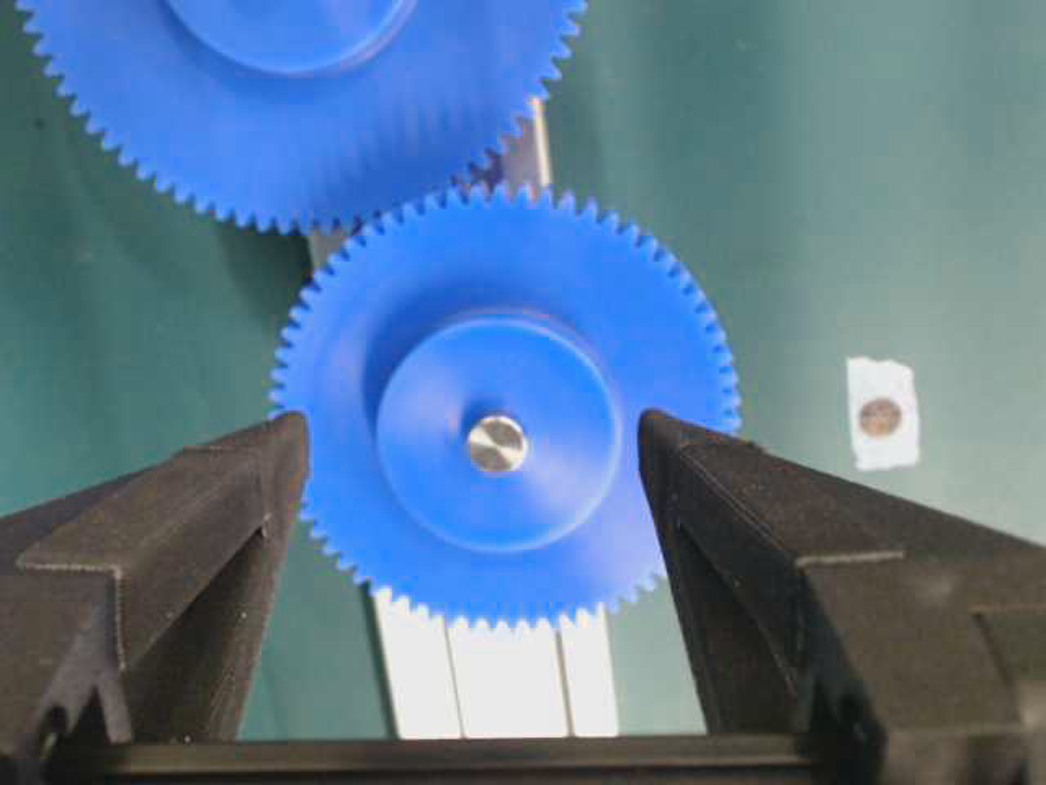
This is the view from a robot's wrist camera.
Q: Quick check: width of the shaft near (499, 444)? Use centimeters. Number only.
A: 1.2
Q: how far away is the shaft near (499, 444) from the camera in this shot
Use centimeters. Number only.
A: 21.8
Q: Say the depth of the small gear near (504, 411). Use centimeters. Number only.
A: 21.9
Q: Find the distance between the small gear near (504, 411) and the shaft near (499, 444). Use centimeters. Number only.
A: 0.7
